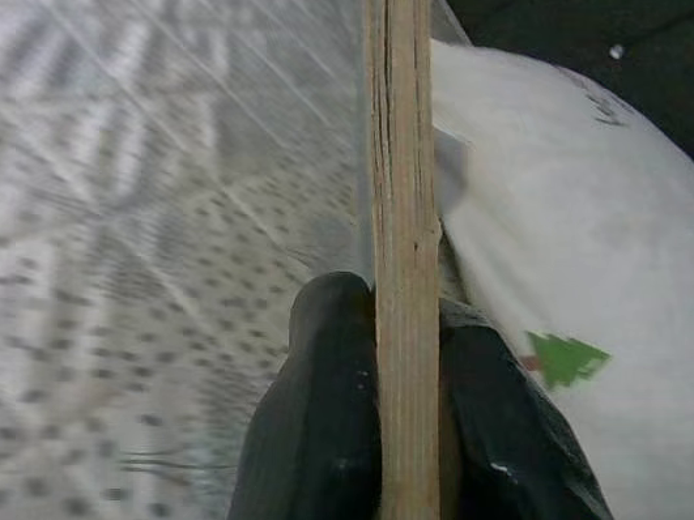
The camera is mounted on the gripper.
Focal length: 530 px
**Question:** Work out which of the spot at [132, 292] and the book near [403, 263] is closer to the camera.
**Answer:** book near [403, 263]

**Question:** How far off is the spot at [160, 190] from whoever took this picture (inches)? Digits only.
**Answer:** 14.1

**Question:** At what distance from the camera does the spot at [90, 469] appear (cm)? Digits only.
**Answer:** 22.4

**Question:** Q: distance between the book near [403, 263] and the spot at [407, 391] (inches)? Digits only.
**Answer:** 0.6

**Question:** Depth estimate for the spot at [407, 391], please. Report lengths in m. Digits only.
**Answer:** 0.063

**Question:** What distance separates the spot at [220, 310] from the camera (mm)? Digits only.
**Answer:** 318

